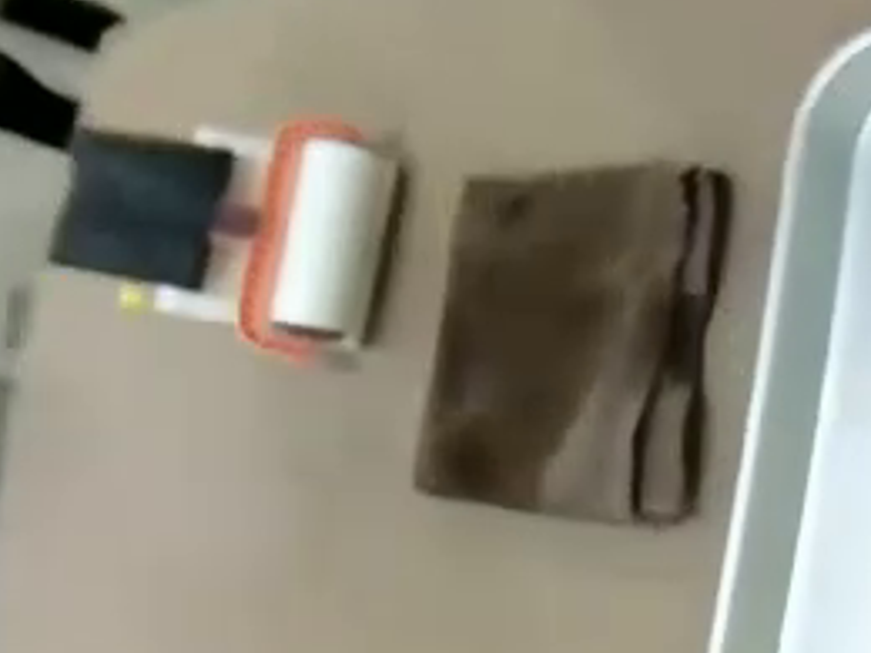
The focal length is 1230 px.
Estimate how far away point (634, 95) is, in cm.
57.7
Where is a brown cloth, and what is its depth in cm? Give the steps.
Position in the image: (567, 386)
Edge pixels: (553, 515), (591, 172)
Size in pixels = √((591 − 553)² + (515 − 172)²) = 345 px
Real size ≈ 16.0 cm
Depth = focal length × real size ÷ size in pixels = 1230 × 16.0 ÷ 345 = 57.0 cm
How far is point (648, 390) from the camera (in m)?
0.506
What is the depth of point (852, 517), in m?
0.451
